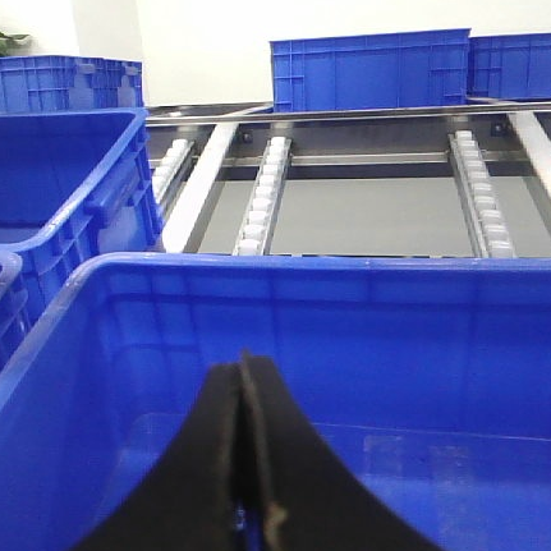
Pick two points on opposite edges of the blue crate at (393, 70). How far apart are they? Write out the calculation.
Actual size ≈ 38.9 cm
Edges: (274, 75), (465, 66)
Size in pixels = √((465 − 274)² + (75 − 66)²) = 191 px
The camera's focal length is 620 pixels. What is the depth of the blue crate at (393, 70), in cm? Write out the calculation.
Depth = focal length × actual size ÷ size in pixels = 620 × 38.9 ÷ 191 = 126.3 cm
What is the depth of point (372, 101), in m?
1.32
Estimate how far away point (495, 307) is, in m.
0.42
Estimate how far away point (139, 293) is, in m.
0.47
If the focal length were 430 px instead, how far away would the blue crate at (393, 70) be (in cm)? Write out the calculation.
Depth = focal length × actual size ÷ size in pixels = 430 × 38.9 ÷ 191 = 87.6 cm
